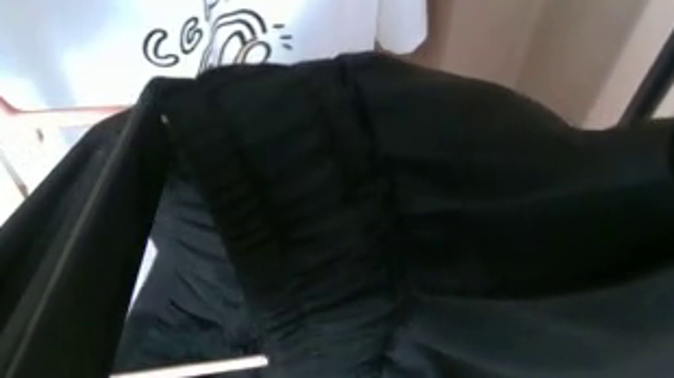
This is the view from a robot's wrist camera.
**Question:** Which is nearer to us in this shot, the surface at column 101, row 55 or the surface at column 668, row 9? Reply in plain English.
**Answer:** The surface at column 101, row 55 is the nearer one.

**Question:** What's the depth of the surface at column 185, row 53 in this frame (inches)? Reply in plain English.
**Answer:** The surface at column 185, row 53 sits about 23.8 inches away.

**Question:** In three-dimensional space, how far apart are the surface at column 668, row 9 and the surface at column 55, row 42 (inches)? Reply in plain English.
**Answer:** Around 22.8 inches, point to point.

